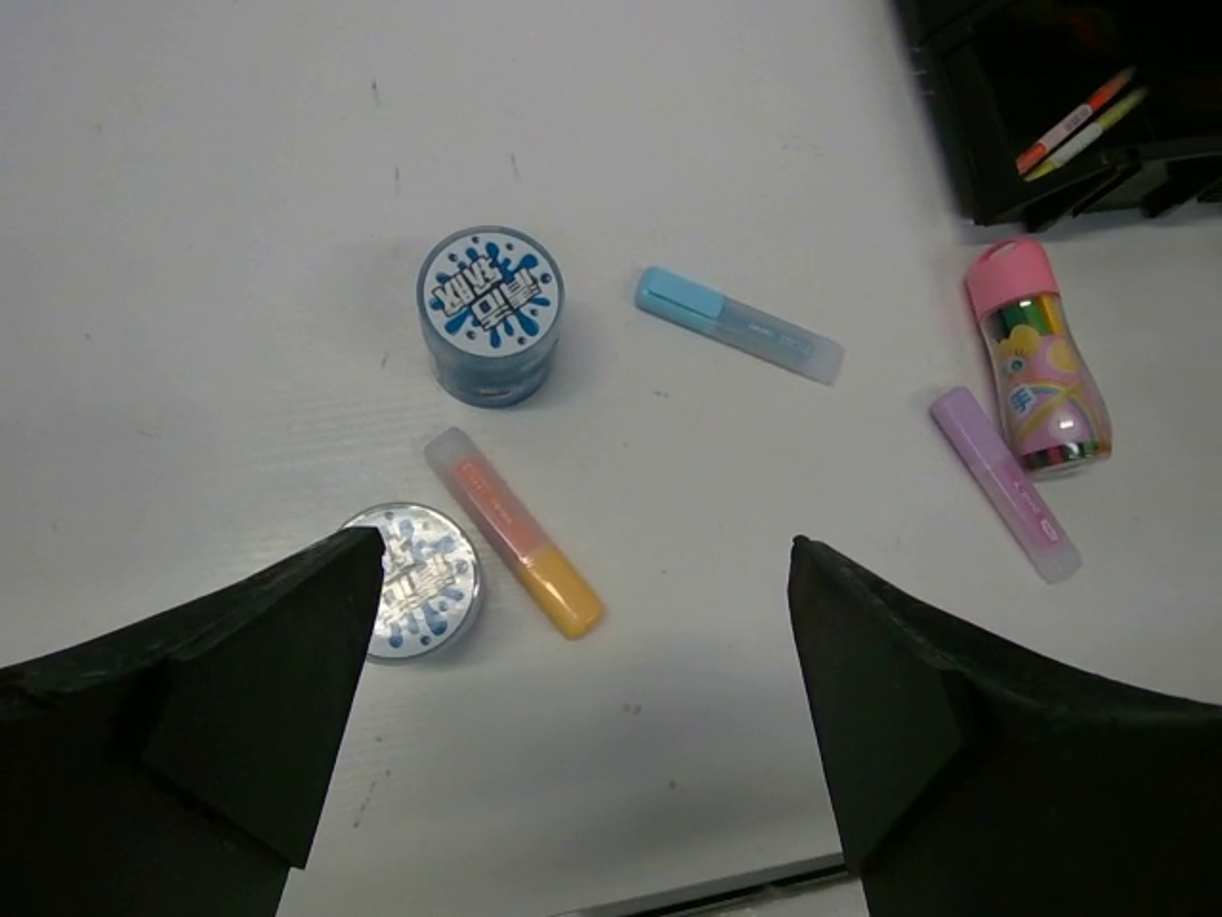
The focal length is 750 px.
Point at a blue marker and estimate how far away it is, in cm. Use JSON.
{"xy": [673, 297], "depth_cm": 39.5}
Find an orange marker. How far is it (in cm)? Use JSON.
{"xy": [468, 476], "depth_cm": 36.0}
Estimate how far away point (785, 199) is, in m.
0.436
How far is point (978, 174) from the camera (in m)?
0.425
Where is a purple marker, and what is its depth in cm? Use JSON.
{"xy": [957, 411], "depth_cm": 40.6}
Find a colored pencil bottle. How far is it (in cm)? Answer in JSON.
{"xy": [1054, 411], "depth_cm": 38.6}
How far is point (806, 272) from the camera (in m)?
0.428
